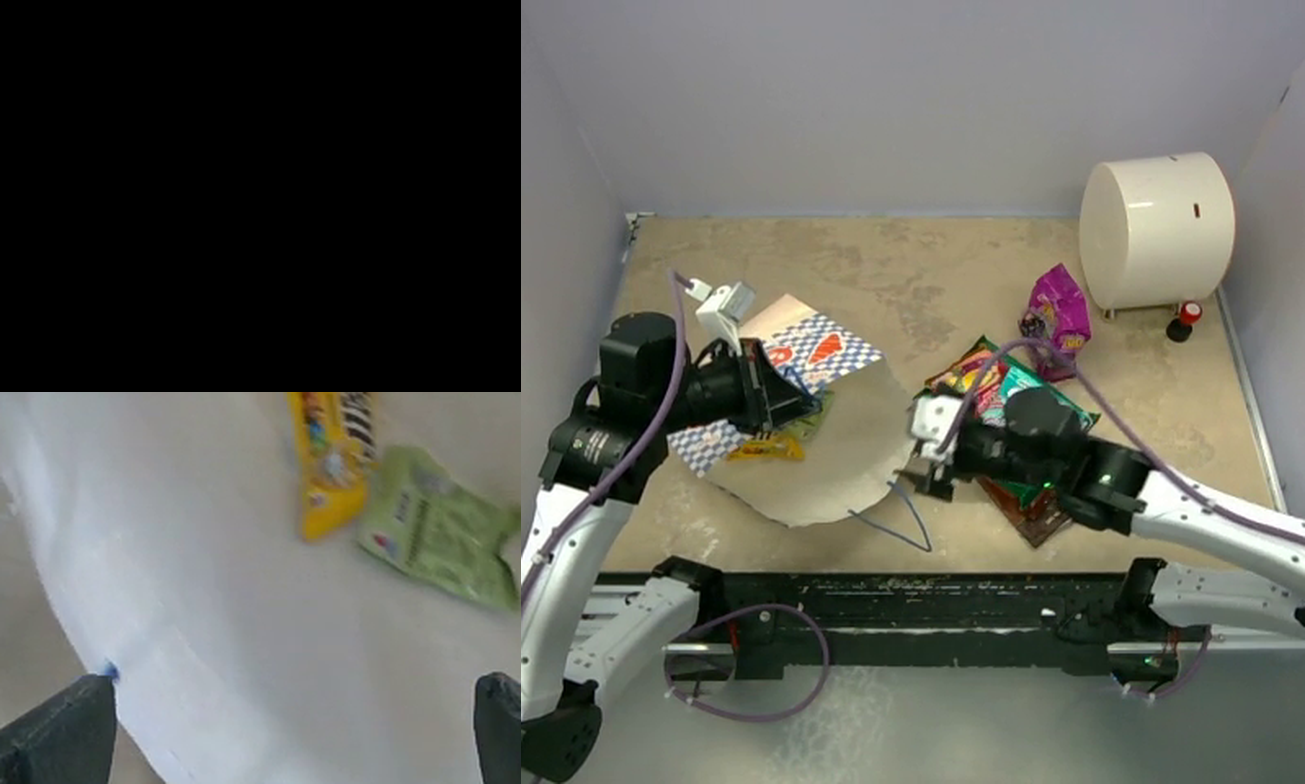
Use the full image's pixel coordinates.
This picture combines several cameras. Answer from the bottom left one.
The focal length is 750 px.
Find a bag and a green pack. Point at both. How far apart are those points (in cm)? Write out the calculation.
Bag: pixel (251, 638), depth ≈ 37.7 cm
Green pack: pixel (444, 529), depth ≈ 43.5 cm
Gap in the image plane ≈ 12.4 cm
Depth gap = 43.5 - 37.7 = 5.8 cm
Distance = √(gap in the image plane² + depth gap²) = √(12.4² + 5.8²) = 13.7 cm
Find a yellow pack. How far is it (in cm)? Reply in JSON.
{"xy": [330, 436], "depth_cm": 42.1}
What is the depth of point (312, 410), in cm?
42.3
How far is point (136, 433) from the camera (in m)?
0.40
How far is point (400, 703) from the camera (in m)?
0.39
